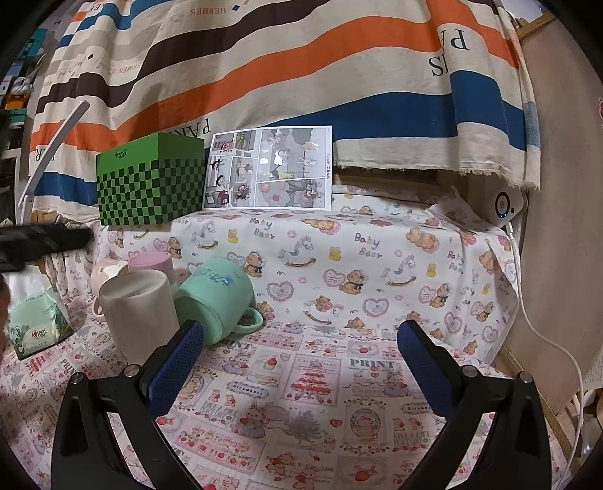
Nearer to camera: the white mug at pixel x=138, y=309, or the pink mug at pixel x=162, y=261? The white mug.
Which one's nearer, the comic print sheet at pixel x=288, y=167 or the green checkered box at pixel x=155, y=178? The green checkered box.
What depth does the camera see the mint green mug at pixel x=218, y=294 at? 9.8 in.
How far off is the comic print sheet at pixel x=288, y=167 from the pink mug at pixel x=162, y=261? 9.7 in.
